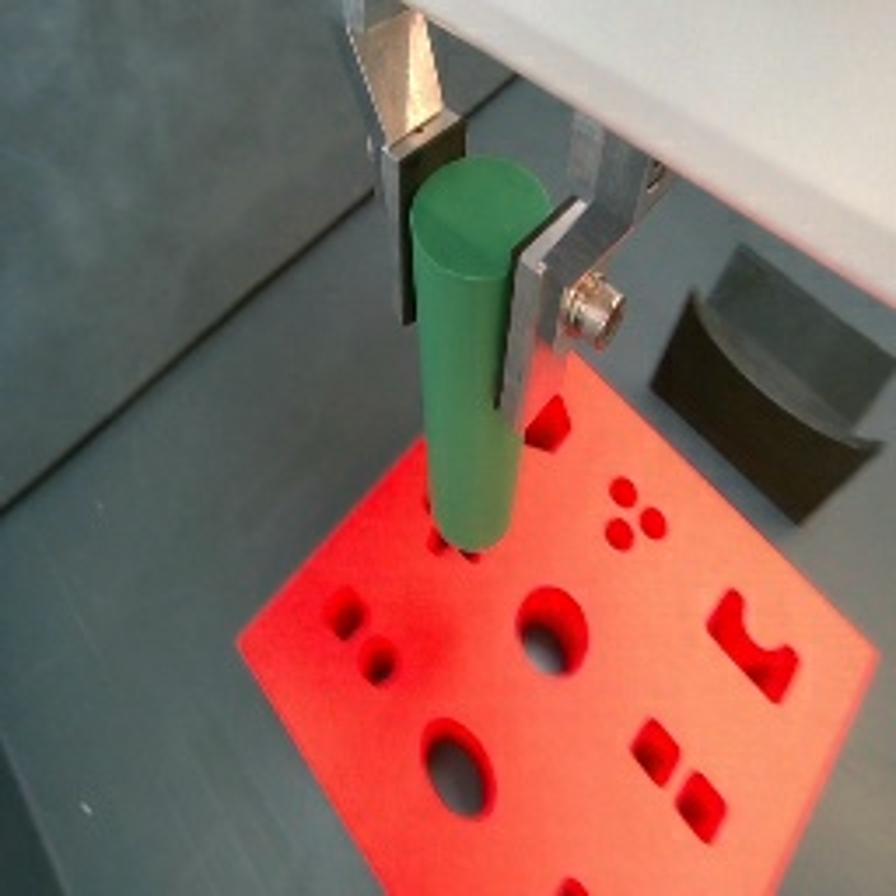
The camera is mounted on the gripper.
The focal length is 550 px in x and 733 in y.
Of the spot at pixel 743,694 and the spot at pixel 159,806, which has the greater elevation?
The spot at pixel 743,694.
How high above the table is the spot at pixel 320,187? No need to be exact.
Approx. 22 mm.
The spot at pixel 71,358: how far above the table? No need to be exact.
Approx. 33 mm.
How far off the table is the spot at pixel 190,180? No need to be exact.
Approx. 58 mm.
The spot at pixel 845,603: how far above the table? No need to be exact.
Approx. 0 mm.
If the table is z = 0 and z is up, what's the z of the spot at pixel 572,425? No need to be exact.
Approx. 49 mm.
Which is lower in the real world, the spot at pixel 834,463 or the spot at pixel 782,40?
The spot at pixel 834,463.
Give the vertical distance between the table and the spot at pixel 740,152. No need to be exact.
Approx. 278 mm.
